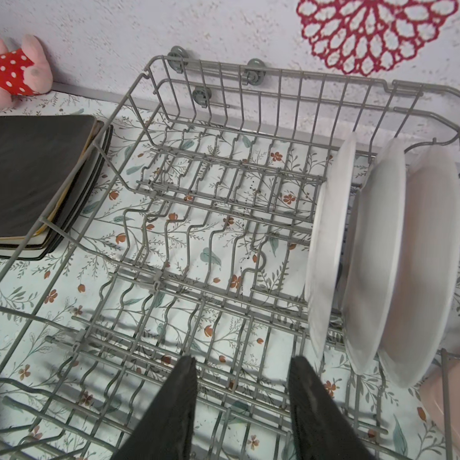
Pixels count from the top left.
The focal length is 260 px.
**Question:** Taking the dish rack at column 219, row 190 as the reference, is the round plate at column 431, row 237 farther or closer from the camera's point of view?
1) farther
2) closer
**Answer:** 2

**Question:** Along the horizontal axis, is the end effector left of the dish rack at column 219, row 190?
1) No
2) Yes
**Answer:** 1

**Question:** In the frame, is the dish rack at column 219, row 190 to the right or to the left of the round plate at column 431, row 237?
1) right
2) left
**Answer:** 2

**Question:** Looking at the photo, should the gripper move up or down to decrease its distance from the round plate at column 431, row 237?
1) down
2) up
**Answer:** 2

